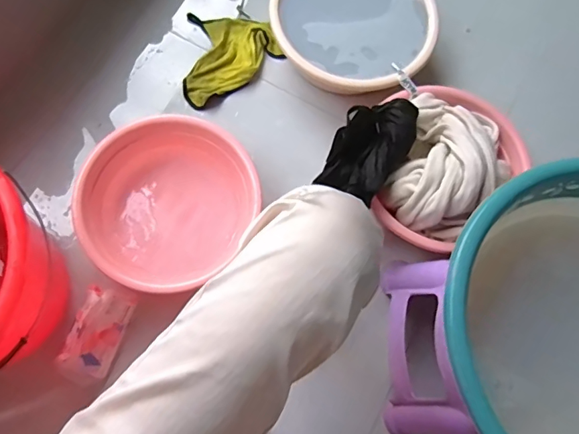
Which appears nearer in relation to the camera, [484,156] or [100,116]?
[484,156]

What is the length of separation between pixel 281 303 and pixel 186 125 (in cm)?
53.1

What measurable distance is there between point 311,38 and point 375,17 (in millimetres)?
139

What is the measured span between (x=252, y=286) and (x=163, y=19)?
50.82 inches

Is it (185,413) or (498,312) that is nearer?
(185,413)

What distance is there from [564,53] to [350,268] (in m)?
1.745

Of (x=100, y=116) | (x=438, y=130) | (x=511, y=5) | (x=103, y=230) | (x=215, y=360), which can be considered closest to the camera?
(x=215, y=360)

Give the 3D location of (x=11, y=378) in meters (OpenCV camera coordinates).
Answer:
(-0.844, 0.490, 1.349)

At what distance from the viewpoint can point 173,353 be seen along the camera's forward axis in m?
0.379

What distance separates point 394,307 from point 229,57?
59.7cm

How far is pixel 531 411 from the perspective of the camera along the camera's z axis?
550 mm

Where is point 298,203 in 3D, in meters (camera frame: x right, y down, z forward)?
(0.007, -0.012, 0.400)

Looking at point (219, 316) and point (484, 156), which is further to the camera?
point (484, 156)

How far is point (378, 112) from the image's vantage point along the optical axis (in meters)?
0.805

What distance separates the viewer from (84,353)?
0.745 meters

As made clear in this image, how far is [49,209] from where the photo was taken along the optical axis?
84.2 cm

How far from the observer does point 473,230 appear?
50.5 cm

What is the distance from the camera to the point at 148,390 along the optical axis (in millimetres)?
369

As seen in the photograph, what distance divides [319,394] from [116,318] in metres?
0.381

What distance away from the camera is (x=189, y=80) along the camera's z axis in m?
0.941

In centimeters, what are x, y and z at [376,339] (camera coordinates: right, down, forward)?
(15.3, 21.7, 84.5)

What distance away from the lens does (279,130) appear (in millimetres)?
951

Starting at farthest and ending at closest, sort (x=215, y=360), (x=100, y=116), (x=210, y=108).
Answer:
(x=100, y=116) > (x=210, y=108) > (x=215, y=360)
